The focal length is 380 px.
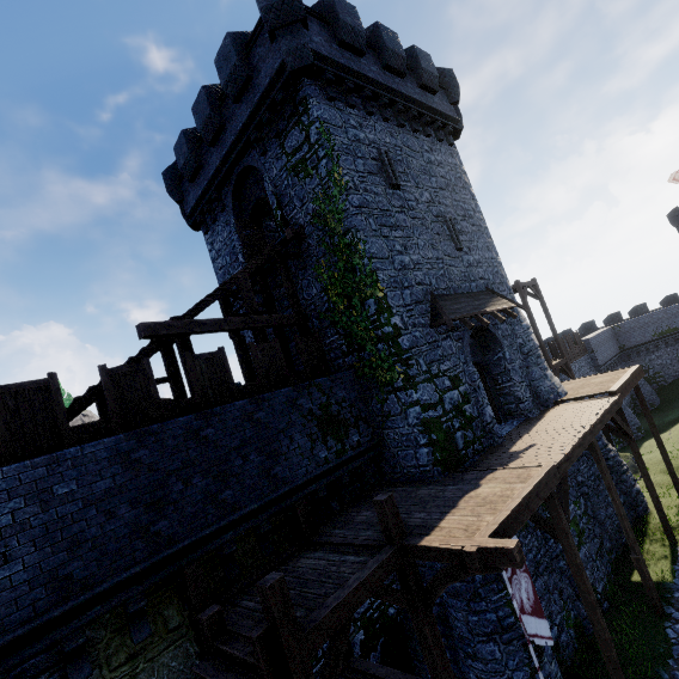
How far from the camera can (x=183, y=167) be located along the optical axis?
60.1 feet

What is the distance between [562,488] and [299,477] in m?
6.83

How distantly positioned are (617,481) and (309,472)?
1448 cm

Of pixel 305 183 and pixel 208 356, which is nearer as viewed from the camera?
pixel 208 356

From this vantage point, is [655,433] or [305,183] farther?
[655,433]

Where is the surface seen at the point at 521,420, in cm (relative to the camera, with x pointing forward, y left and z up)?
(1538, -738, -328)

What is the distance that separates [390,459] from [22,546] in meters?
9.51

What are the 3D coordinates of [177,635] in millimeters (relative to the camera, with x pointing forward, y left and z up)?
(7658, 3293, -6019)

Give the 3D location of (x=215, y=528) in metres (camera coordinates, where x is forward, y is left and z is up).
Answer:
(8.30, 2.71, -4.16)

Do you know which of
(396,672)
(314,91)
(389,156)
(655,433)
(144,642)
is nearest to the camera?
(144,642)

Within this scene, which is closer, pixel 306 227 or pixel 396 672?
pixel 396 672

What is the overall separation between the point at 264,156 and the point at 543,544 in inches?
668

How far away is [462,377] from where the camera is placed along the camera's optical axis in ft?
44.0

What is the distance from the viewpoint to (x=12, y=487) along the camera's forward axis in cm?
637

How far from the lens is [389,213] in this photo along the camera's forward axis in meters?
13.7

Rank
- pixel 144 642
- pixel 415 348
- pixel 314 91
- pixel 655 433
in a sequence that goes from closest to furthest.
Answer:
pixel 144 642, pixel 415 348, pixel 314 91, pixel 655 433

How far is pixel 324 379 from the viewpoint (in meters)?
12.1

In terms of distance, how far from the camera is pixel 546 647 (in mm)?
9418

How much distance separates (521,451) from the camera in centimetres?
1160

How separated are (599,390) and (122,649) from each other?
689 inches

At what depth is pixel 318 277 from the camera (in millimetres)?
13746

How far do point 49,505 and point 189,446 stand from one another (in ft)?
8.55

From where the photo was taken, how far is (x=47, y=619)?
6.08 meters
